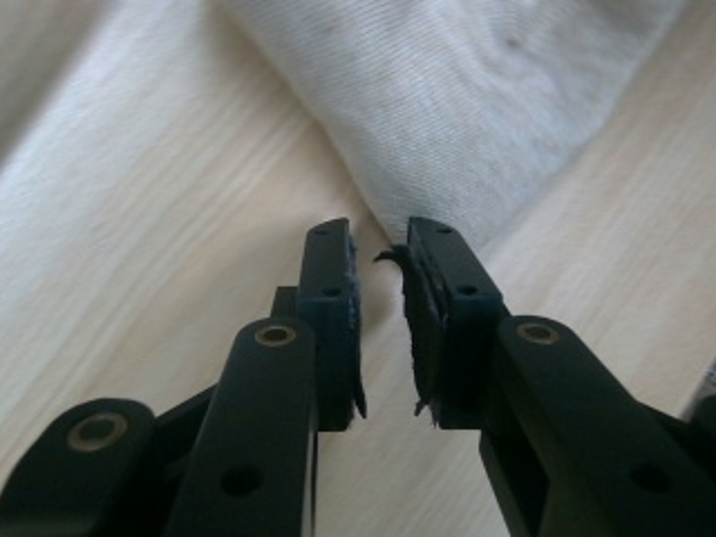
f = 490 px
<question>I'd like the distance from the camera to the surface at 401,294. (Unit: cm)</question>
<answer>I'd estimate 11.6 cm.</answer>
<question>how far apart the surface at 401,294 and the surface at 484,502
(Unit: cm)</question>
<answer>Approximately 6.2 cm.</answer>
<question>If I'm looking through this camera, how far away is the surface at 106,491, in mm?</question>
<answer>51 mm.</answer>
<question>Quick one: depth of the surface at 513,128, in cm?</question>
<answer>The surface at 513,128 sits about 9.7 cm away.</answer>
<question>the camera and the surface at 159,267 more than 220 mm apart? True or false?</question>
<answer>False.</answer>
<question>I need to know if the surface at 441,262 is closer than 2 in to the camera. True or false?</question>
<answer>False.</answer>
